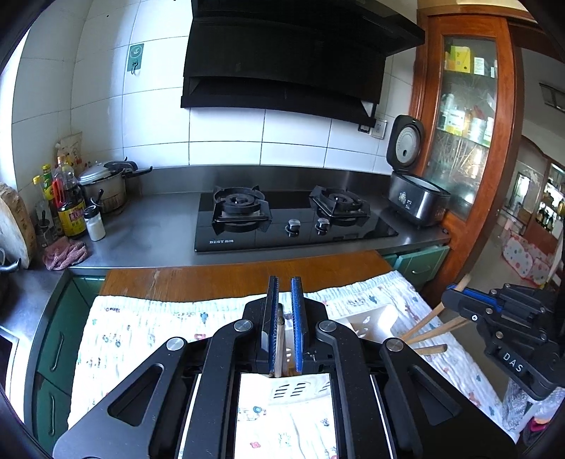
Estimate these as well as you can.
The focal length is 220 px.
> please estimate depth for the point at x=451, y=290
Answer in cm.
about 14.0 cm
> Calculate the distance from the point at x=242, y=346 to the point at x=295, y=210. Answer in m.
about 0.802 m
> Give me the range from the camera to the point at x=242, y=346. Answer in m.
about 0.070 m
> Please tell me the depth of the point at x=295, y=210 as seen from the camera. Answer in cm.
about 86.2 cm
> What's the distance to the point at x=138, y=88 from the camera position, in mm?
about 620 mm
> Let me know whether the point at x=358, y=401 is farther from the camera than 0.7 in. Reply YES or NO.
YES
